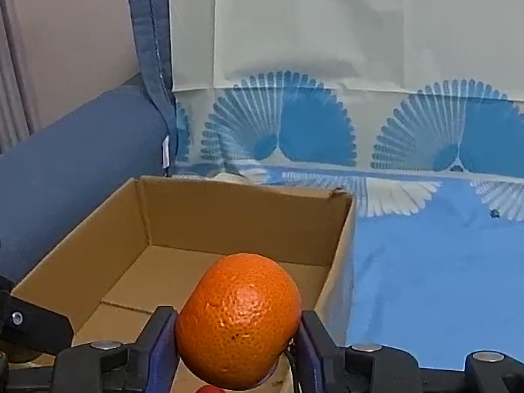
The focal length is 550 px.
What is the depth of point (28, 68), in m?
1.26
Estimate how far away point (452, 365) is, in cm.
50.6
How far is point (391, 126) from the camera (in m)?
0.85
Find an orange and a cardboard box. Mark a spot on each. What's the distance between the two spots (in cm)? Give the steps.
Orange: pixel (241, 313), depth ≈ 12.2 cm
Cardboard box: pixel (147, 247), depth ≈ 71.7 cm
Gap in the image plane ≈ 12.8 cm
Depth gap = 71.7 - 12.2 = 59.5 cm
Distance = √(gap in the image plane² + depth gap²) = √(12.8² + 59.5²) = 60.9 cm
